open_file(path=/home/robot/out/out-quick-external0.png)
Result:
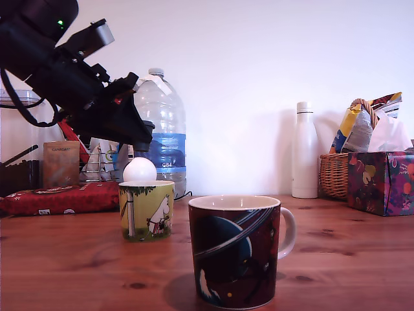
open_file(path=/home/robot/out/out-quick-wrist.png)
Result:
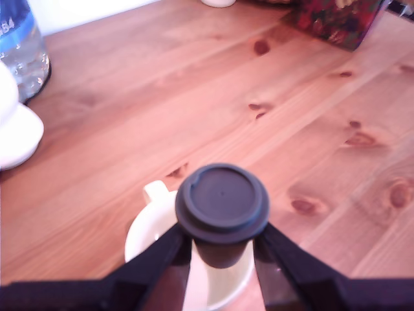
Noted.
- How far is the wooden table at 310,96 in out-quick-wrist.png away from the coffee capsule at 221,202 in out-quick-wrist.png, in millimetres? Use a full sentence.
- Between the wooden table at 310,96 in out-quick-wrist.png and the coffee capsule at 221,202 in out-quick-wrist.png, the distance is 341 millimetres.
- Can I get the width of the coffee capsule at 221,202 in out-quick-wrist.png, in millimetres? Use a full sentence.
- From the image, the width of the coffee capsule at 221,202 in out-quick-wrist.png is estimated at 35 millimetres.
